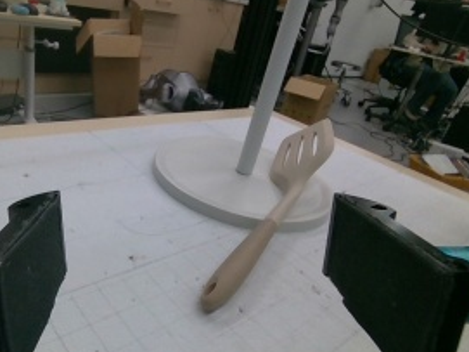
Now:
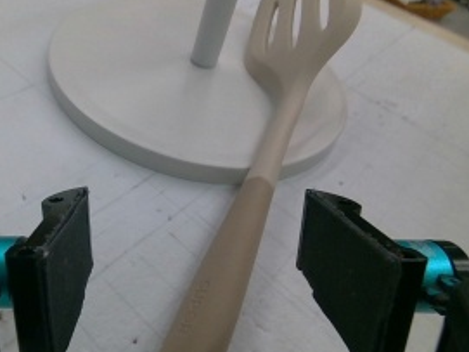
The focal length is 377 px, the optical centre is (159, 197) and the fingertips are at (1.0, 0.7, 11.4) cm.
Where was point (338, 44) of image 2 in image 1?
[321, 162]
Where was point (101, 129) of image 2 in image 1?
[182, 193]
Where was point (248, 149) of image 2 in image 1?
[266, 213]
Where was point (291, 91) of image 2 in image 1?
[293, 185]
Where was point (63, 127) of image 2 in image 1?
[160, 193]
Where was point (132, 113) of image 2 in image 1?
[200, 188]
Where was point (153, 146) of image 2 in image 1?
[210, 203]
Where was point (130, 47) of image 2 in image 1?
[201, 161]
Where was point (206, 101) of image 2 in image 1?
[244, 190]
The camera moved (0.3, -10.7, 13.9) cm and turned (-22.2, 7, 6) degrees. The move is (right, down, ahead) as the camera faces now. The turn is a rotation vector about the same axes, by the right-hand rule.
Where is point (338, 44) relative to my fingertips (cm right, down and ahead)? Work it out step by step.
Same point in image 1: (321, 162)
Lens distortion: small
With the camera's turn undone = (321, 162) rotated by (22.2, -7, -6) degrees = (272, -10)
Shift in x = 272 - 338 = -66 px
Pixels from centre = 272 - 159 = 113 px
Depth = (focal length * move right - pixels from centre * move ahead) / shift = (377 * 0.3 - 113 * 13.9) / (-66) = (113.1 - 1570.7) / (-66) = -1457.6 / (-66) = 22.1 cm
Right of the camera: about 10.6 cm
Down from the camera: about -9.1 cm
Offset = (right, down, depth) - fingertips = (10.6, -9.1, 22.1) - (1.0, 0.7, 11.4) = (9.6, -9.8, 10.7) cm
Is that point where the fingertips would close? no
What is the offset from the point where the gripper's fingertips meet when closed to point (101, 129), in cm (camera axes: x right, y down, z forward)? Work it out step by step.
Same point in image 1: (182, 193)
Lens distortion: small
With the camera's turn undone = (182, 193) rotated by (22.2, -7, -6) degrees = (127, 38)
Shift in y = 38 - 129 = -91 px
Pixels from centre = 38 - 197 = -159 px
Depth = (focal length * move down - pixels from centre * move ahead) / shift = (377 * (-10.7) - (-159) * 13.9) / (-91) = (-4033.9 - (-2210.1)) / (-91) = -1823.8 / (-91) = 20.0 cm
Right of the camera = (x - centre x) * depth / focal length = (101 - 159) * 20.0 / 377 = -3.1 cm
Down from the camera = (y - centre y) * depth / focal length = (129 - 197) * 20.0 / 377 = -3.6 cm
Offset = (right, down, depth) - fingertips = (-3.1, -3.6, 20.0) - (1.0, 0.7, 11.4) = (-4.1, -4.3, 8.6) cm
Is that point where the fingertips would close? no
